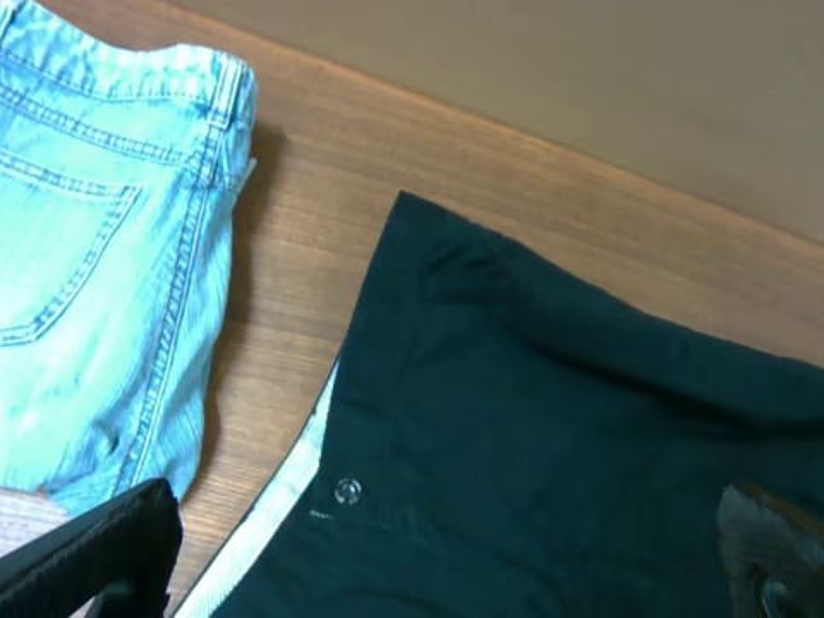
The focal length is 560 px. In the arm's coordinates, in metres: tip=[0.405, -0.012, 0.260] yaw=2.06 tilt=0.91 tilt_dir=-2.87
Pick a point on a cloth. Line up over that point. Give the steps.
Cloth: at (76, 138)
Where the gripper would land: (327, 543)
Offset right in the picture: about -0.185 m
Offset up in the picture: about 0.236 m
Picture right, in the arm's axes = (cos(yaw), sin(yaw)) = (cos(2.06), sin(2.06)) = (-0.470, 0.883)
Picture up, in the arm's axes = (-sin(yaw), cos(yaw)) = (-0.883, -0.470)
Move = offset right * picture right + offset up * picture up = -0.185 * (-0.470, 0.883) + 0.236 * (-0.883, -0.470) = (-0.121, -0.274) m
New position = tip + move = (0.405, -0.012) + (-0.121, -0.274) = (0.284, -0.286) m
Distance to move = sqrt((-0.121)^2 + (-0.274)^2) = 0.300 m
Lined up already (within 0.02 m)? 0.300 >= 0.02, so no
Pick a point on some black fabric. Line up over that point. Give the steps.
Black fabric: at (548, 428)
Where the gripper would land: (327, 543)
Offset right in the picture: about 0.144 m
Offset up in the picture: about 0.076 m
Picture right, in the arm's axes = (cos(yaw), sin(yaw)) = (cos(2.06), sin(2.06)) = (-0.470, 0.883)
Picture up, in the arm's axes = (-sin(yaw), cos(yaw)) = (-0.883, -0.470)
Move = offset right * picture right + offset up * picture up = 0.144 * (-0.470, 0.883) + 0.076 * (-0.883, -0.470) = (-0.135, 0.091) m
New position = tip + move = (0.405, -0.012) + (-0.135, 0.091) = (0.270, 0.079) m
Distance to move = sqrt((-0.135)^2 + 0.091^2) = 0.163 m
Lined up already (within 0.02 m)? 0.163 >= 0.02, so no
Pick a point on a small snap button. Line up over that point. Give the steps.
Small snap button: at (345, 491)
Where the gripper would land: (327, 543)
Offset right in the picture: about 0.008 m
Offset up in the picture: about 0.030 m
Picture right, in the arm's axes = (cos(yaw), sin(yaw)) = (cos(2.06), sin(2.06)) = (-0.470, 0.883)
Picture up, in the arm's axes = (-sin(yaw), cos(yaw)) = (-0.883, -0.470)
Move = offset right * picture right + offset up * picture up = 0.008 * (-0.470, 0.883) + 0.030 * (-0.883, -0.470) = (-0.030, -0.007) m
New position = tip + move = (0.405, -0.012) + (-0.030, -0.007) = (0.375, -0.019) m
Distance to move = sqrt((-0.030)^2 + (-0.007)^2) = 0.031 m
Lined up already (within 0.02 m)? 0.031 >= 0.02, so no
